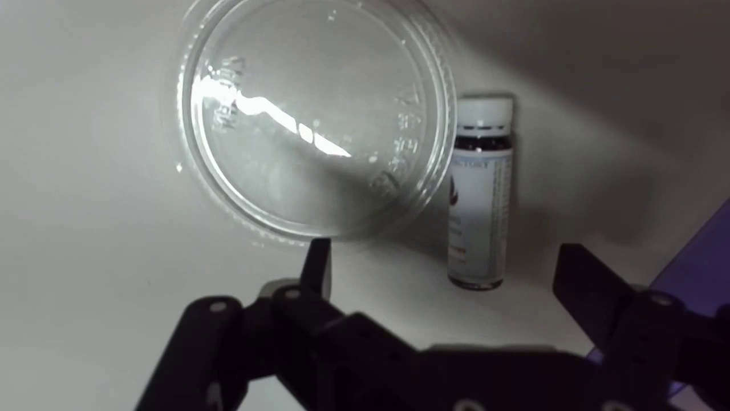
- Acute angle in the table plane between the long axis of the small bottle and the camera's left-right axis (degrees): 89
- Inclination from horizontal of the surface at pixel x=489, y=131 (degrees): 24
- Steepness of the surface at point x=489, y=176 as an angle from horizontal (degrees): 6
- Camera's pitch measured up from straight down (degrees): 17
